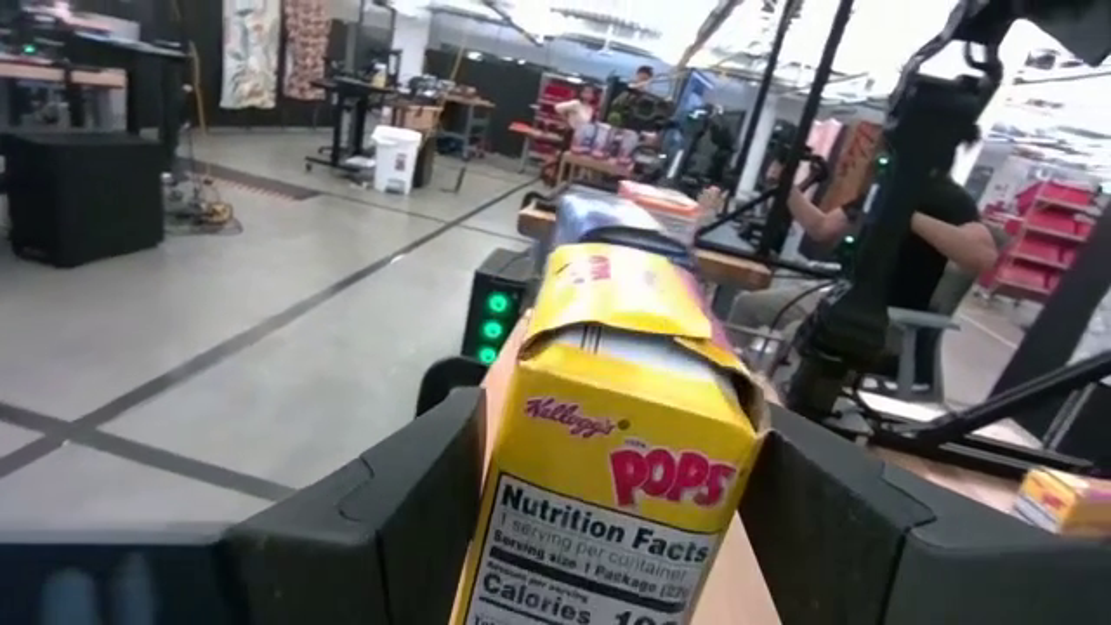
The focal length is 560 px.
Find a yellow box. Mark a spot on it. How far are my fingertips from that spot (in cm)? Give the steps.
Where the fingertips would meet: pixel (611, 415), depth ≈ 11.0 cm
Yellow box: pixel (627, 445), depth ≈ 8.3 cm
Ahead = object depth − fingertip depth = 8.3 − 11.0 = -2.7 cm
Right of the fingertips ≈ 0.0 cm
Down from the fingertips ≈ 0.0 cm
Total distance = √(ahead² + right² + down²) = √((-2.7)² + 0.0² + 0.0²) = 2.7 cm
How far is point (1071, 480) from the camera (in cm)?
43.2
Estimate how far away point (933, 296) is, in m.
2.112
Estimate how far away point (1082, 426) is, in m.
2.891
